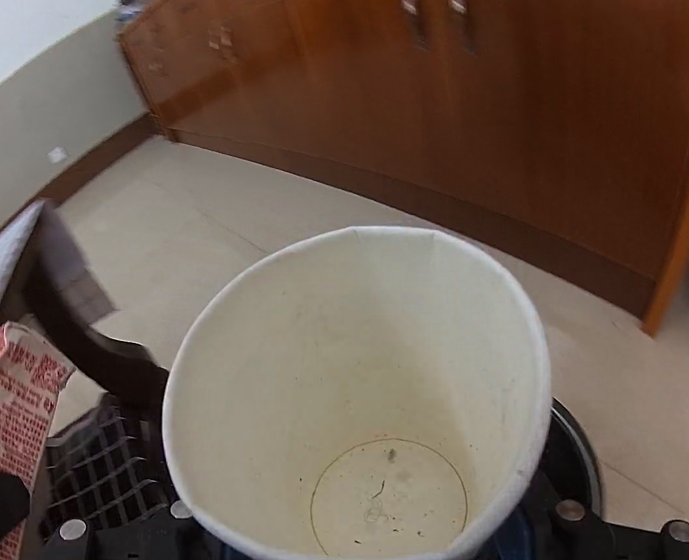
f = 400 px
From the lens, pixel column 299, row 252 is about 93 millimeters away.
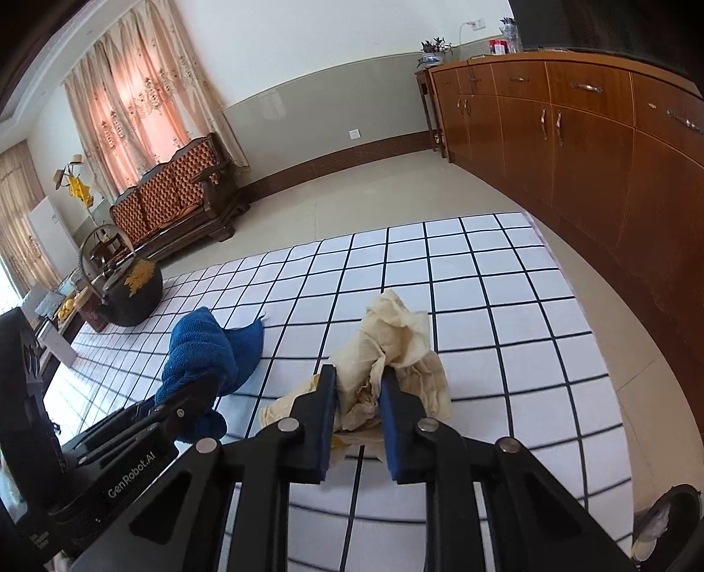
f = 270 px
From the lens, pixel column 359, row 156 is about 2191 millimeters away.
